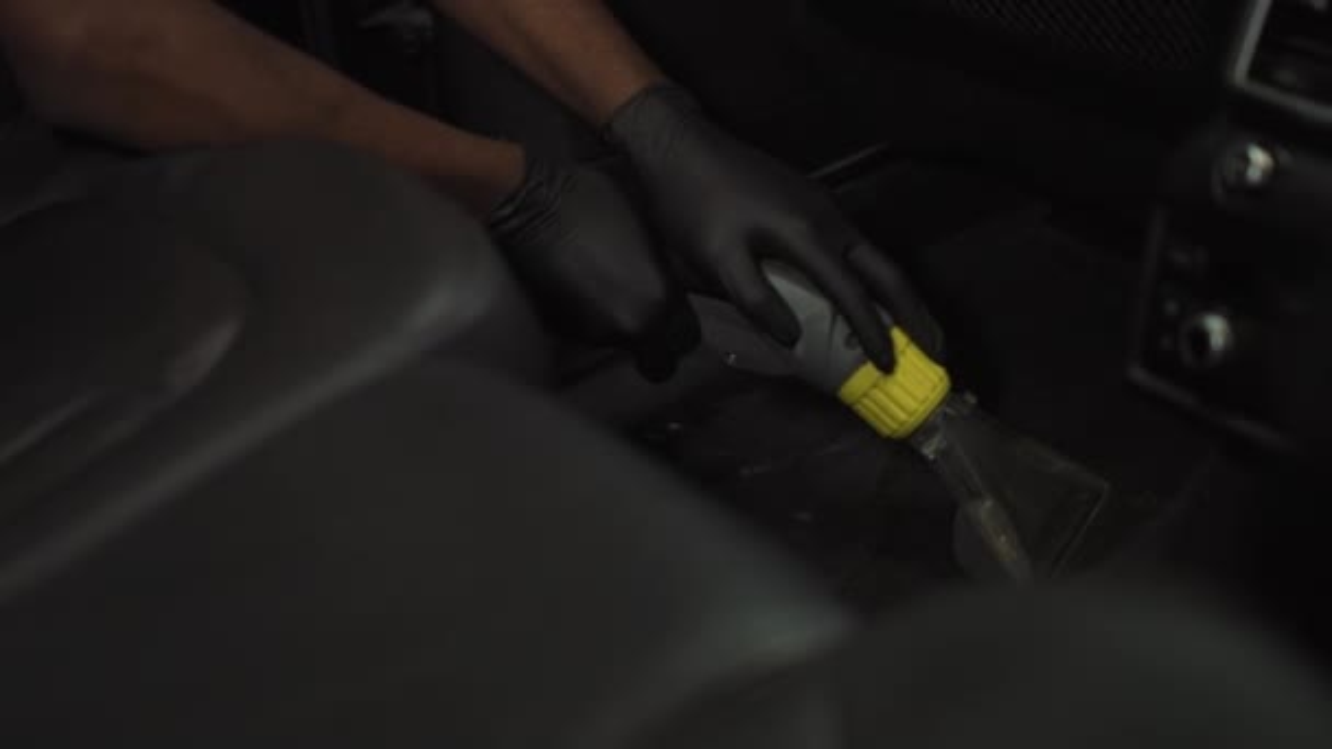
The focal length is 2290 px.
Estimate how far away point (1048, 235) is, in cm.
147.4
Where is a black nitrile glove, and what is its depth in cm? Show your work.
Location: (761, 222)
Endpoints: (616, 112), (936, 349)
Apparent size = √((936 − 616)² + (349 − 112)²) = 398 px
True size ≈ 19.8 cm
Distance from the camera = focal length × true size ÷ apparent size = 2290 × 19.8 ÷ 398 = 113.9 cm
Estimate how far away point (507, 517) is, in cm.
85.4
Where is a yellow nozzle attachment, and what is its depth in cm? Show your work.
Location: (899, 390)
Endpoints: (857, 412), (940, 366)
Apparent size = √((940 − 857)² + (412 − 366)²) = 95 px
True size ≈ 4.5 cm
Distance from the camera = focal length × true size ÷ apparent size = 2290 × 4.5 ÷ 95 = 108.5 cm
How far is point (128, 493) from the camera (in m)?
0.90
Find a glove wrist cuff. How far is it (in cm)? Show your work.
Location: (526, 200)
Endpoints: (496, 237), (553, 163)
Apparent size = √((553 − 496)² + (237 − 163)²) = 93 px
True size ≈ 4.6 cm
Distance from the camera = focal length × true size ÷ apparent size = 2290 × 4.6 ÷ 93 = 113.3 cm
